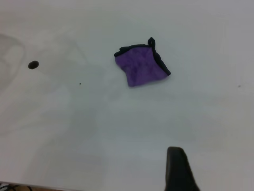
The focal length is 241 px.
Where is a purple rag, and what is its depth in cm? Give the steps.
Location: (141, 68)
Opposite edges: (124, 71), (158, 54)
Size in the image = sqrt((158 - 124)**2 + (71 - 54)**2) = 38 px
Actual size ~ 9.8 cm
Distance = focal length * actual size / size in the image = 241 * 9.8 / 38 = 62.2 cm
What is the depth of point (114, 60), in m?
0.623
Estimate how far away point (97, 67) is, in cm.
61.4
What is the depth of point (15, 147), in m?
0.514
